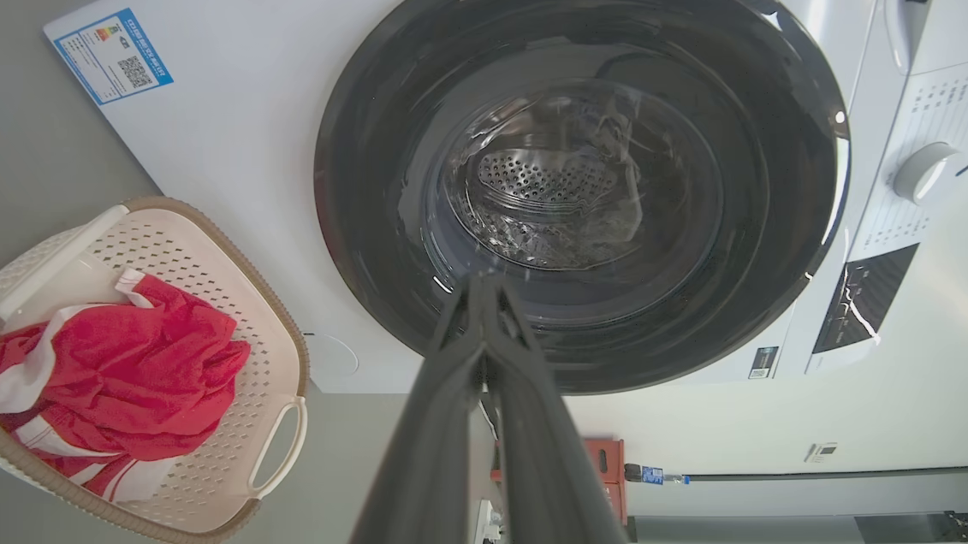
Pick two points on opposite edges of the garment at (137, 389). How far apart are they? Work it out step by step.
Real size ≈ 18.3 cm
Opposite edges: (43, 323), (206, 437)
Size in the image = √((206 − 43)² + (437 − 323)²) = 199 px
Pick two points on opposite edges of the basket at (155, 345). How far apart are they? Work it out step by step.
Real size ≈ 24.4 cm
Opposite edges: (40, 487), (235, 248)
Size in the image = √((235 − 40)² + (487 − 248)²) = 308 px
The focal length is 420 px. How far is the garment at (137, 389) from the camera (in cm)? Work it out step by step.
Distance = focal length × real size ÷ size in the image = 420 × 18.3 ÷ 199 = 38.6 cm
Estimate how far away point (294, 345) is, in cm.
52.1
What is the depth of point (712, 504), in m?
1.66
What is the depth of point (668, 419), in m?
1.37
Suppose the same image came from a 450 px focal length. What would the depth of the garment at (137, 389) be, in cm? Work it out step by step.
Distance = focal length × real size ÷ size in the image = 450 × 18.3 ÷ 199 = 41.4 cm
